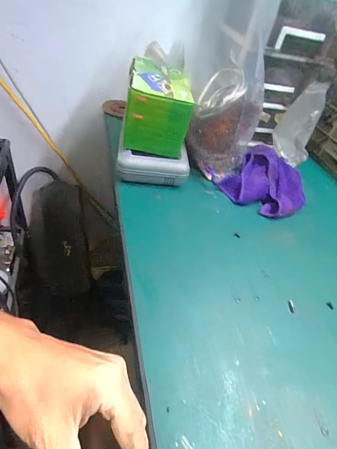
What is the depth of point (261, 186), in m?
0.48
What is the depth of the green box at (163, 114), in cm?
52.0
